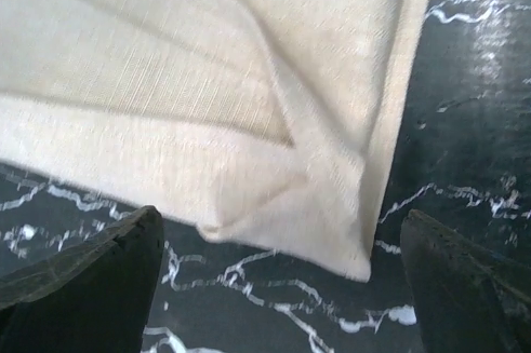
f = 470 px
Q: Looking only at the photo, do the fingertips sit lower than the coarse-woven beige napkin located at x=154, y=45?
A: Yes.
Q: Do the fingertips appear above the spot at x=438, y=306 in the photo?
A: Yes.
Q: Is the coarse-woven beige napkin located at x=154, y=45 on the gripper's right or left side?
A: Left.
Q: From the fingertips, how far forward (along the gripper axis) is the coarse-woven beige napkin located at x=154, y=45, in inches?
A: Approx. 3.2 inches.
